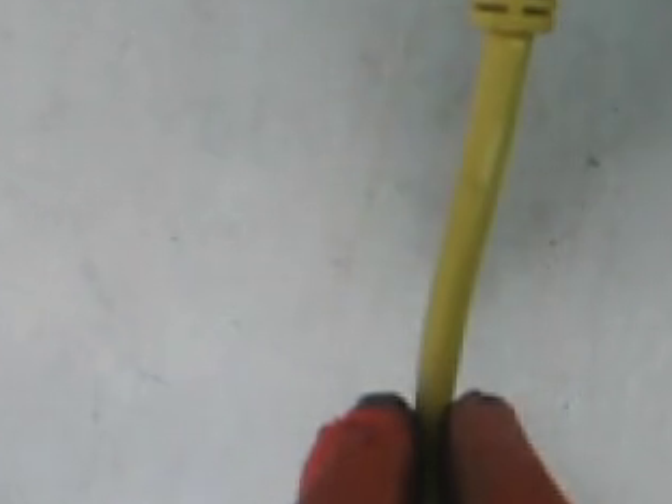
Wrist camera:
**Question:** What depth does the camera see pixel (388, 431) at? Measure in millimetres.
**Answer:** 104

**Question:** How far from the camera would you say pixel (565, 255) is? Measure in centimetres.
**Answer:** 15.4

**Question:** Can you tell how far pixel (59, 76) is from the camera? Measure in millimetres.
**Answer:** 157

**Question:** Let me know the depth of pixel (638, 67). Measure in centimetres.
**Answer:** 15.1

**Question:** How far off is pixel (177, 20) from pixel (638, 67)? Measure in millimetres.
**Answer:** 68

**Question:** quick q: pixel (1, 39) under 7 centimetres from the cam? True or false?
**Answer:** False.

